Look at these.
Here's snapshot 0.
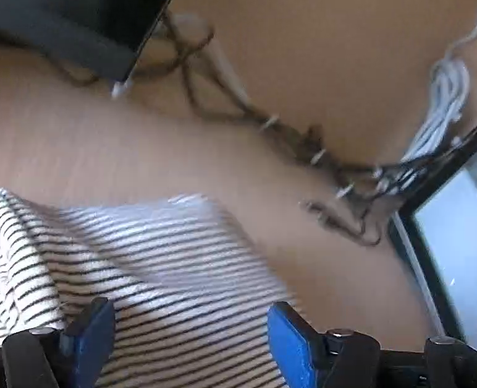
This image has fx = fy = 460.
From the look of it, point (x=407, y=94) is 51.1 centimetres from the camera.
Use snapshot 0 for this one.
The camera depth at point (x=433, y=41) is 46.7 centimetres.
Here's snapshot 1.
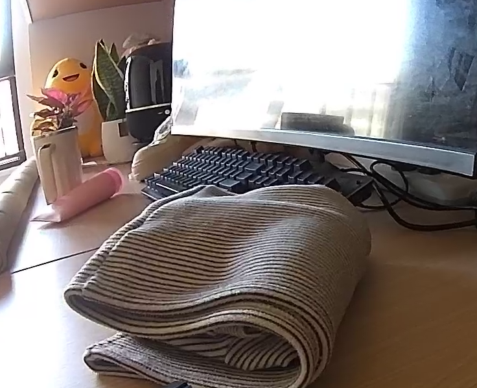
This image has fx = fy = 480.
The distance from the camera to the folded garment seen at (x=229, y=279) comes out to 25.9 centimetres.
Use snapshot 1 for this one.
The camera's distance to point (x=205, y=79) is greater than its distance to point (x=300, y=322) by 57.3 centimetres.
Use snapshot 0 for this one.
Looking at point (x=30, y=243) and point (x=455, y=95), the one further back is point (x=455, y=95).
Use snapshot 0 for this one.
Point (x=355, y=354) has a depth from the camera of 9.4 centimetres.
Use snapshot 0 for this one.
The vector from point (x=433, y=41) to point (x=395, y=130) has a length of 12.0 centimetres.
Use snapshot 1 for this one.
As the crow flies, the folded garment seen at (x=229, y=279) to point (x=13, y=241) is 60.2 centimetres.
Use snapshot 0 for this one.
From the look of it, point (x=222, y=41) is 44.0 centimetres from the camera.
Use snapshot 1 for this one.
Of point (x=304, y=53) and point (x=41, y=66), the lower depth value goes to point (x=304, y=53).
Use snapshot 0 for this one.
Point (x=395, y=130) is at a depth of 54.2 centimetres.
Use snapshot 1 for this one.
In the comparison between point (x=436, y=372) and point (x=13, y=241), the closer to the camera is point (x=436, y=372).
